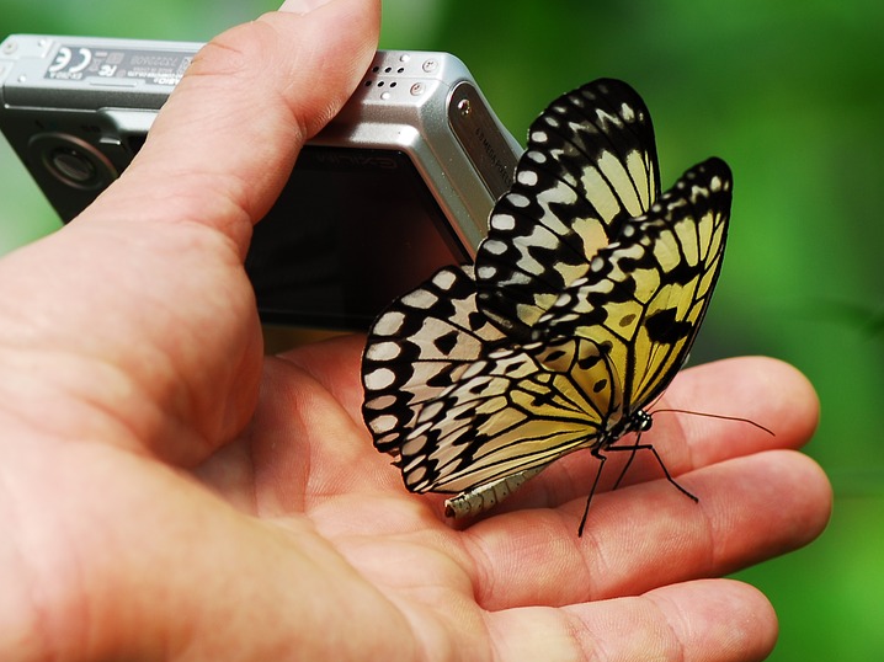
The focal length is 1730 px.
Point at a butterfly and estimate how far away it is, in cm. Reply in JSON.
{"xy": [550, 309], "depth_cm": 26.9}
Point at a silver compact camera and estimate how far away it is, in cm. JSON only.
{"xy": [336, 185], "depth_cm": 29.9}
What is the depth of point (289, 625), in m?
0.241
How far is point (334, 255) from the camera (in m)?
0.310
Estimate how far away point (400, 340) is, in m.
0.279
